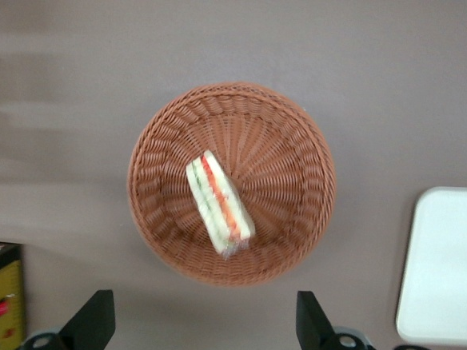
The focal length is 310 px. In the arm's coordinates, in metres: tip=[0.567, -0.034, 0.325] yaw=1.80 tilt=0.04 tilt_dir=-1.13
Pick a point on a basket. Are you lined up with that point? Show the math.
Basket: pixel (266, 143)
Spot straight below the gripper: (227, 204)
Gap right in the picture ≈ 0.056 m
Gap up in the picture ≈ 0.076 m
Picture right, in the arm's axes = (cos(yaw), sin(yaw)) = (cos(1.80), sin(1.80)) = (-0.227, 0.974)
Picture up, in the arm's axes = (-sin(yaw), cos(yaw)) = (-0.974, -0.227)
Move = gap right × picture right + gap up × picture up = 0.056 × (-0.227, 0.974) + 0.076 × (-0.974, -0.227) = (-0.087, 0.037) m
Goal = tip + move = (0.567, -0.034) + (-0.087, 0.037) = (0.480, 0.003) m
Distance to move = √((-0.087)² + 0.037²) = 0.095 m
Lined up (within 0.02 m)? 0.095 ≥ 0.02, so no
